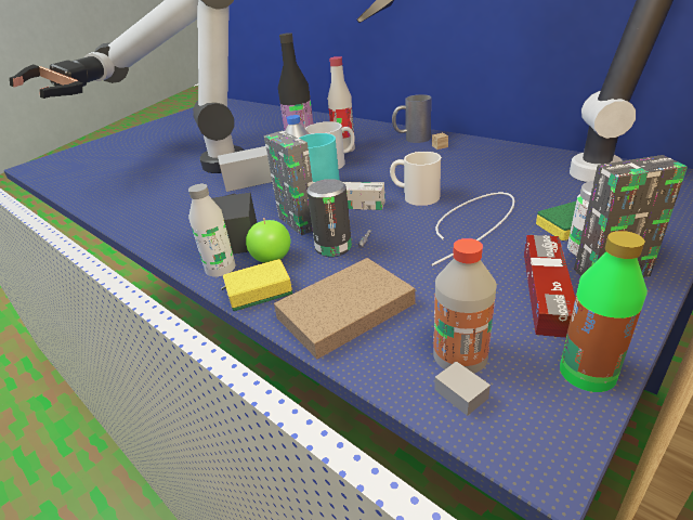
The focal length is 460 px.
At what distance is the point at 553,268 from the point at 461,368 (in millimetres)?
231

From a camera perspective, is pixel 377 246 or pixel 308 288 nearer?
pixel 308 288

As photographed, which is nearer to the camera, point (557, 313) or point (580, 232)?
point (557, 313)

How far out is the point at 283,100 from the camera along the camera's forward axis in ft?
3.646

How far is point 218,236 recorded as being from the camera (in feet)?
2.468

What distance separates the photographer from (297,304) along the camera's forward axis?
0.658 metres

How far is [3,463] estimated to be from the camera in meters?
1.238

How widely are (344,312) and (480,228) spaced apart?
0.349 meters

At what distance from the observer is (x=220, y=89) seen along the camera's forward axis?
3.641 feet

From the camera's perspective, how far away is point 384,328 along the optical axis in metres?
0.646

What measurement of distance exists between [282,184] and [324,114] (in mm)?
765

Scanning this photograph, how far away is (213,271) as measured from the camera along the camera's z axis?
78.2 centimetres

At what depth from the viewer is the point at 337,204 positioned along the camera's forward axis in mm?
753

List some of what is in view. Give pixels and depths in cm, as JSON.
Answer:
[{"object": "can", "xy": [329, 217], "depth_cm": 76.1}, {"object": "block", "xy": [461, 388], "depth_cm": 52.2}, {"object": "box", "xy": [245, 168], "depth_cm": 107.0}]

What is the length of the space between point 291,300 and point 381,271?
14.6 cm

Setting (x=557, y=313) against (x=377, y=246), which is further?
(x=377, y=246)

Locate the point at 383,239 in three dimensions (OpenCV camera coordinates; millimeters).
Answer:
(66, -36, 843)

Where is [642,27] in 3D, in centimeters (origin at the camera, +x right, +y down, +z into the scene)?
(50.0, -39.3, 81.1)
